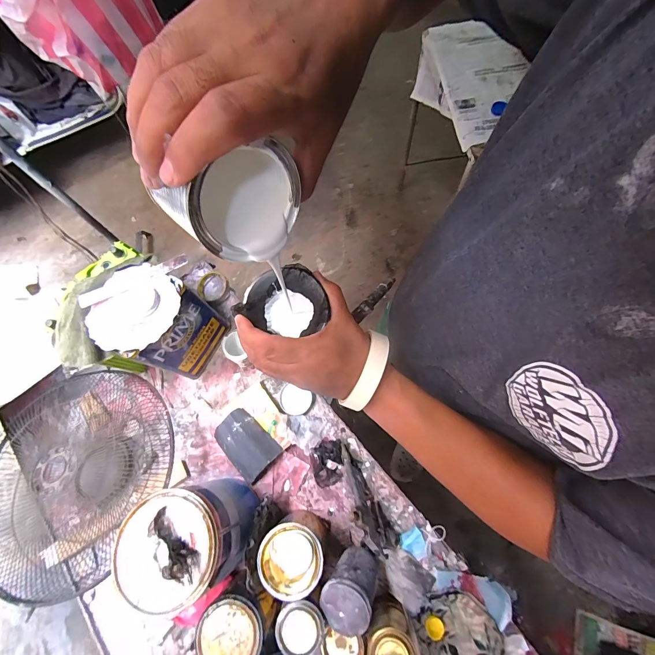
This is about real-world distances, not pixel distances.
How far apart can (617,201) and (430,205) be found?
5.808 feet

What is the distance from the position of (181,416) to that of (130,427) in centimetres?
11.2

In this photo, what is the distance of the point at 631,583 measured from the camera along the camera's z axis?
227mm

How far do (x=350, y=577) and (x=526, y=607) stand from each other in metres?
1.086

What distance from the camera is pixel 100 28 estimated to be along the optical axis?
0.812 metres

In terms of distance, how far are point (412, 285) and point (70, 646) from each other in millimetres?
1866

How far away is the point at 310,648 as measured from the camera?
488 millimetres

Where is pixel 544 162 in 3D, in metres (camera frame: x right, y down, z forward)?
(0.162, -0.124, 0.244)

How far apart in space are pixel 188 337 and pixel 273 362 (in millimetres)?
466

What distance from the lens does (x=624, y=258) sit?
0.658 feet

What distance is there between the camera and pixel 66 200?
1.279 m

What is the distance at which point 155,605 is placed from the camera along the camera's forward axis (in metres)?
0.461

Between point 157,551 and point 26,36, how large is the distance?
3.955 feet

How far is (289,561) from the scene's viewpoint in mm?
530

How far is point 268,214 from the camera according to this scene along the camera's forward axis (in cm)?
21.5

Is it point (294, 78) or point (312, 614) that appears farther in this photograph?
point (312, 614)

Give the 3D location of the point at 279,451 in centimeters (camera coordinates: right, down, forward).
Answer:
(-10.2, 26.6, 70.1)

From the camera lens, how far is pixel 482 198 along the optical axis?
0.306 m

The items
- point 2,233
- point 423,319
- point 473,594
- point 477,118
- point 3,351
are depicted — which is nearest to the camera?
point 423,319

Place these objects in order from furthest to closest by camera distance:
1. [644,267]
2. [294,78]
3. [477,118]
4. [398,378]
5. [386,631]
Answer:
[477,118] > [386,631] > [398,378] > [644,267] > [294,78]

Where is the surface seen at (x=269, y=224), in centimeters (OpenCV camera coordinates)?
(-3.8, -6.7, 21.3)

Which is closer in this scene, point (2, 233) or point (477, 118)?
point (477, 118)
